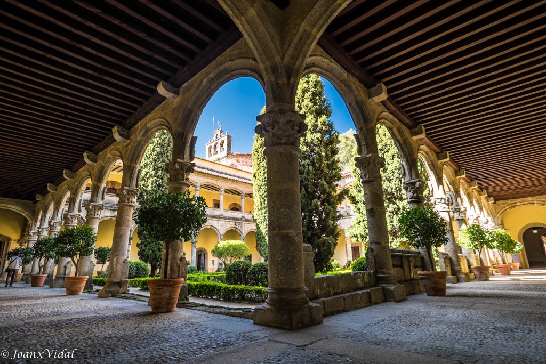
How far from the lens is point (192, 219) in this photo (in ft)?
14.6

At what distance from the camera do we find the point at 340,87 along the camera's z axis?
18.8 feet

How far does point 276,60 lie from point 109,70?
354 cm

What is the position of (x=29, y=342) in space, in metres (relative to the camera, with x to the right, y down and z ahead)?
(-2.24, 1.48, 2.65)

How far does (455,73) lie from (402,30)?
6.27ft

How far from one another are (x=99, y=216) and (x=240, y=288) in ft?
18.9

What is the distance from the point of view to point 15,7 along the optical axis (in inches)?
163

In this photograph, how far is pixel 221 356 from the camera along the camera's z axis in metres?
2.17

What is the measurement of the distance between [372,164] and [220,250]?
11.1 meters

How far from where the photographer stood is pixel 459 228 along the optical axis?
11000mm

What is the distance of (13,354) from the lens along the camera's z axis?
2316mm

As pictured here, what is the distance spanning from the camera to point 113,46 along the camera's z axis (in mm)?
4883

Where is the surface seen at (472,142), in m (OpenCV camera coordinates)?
(6.25, -1.25, 9.04)

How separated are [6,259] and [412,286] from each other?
20850 mm

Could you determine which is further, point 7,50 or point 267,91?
point 7,50

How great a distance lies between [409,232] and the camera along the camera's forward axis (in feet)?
19.1

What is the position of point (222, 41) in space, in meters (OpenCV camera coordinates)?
(-0.88, -2.42, 4.96)

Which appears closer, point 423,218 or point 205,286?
point 423,218

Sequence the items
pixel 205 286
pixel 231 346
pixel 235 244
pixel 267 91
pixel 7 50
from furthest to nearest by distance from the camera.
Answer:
pixel 235 244
pixel 205 286
pixel 7 50
pixel 267 91
pixel 231 346

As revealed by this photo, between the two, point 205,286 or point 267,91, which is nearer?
point 267,91

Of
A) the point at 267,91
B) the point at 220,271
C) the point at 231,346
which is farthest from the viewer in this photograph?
the point at 220,271

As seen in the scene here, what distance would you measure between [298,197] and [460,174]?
33.7ft

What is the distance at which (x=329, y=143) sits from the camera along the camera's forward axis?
34.4 ft
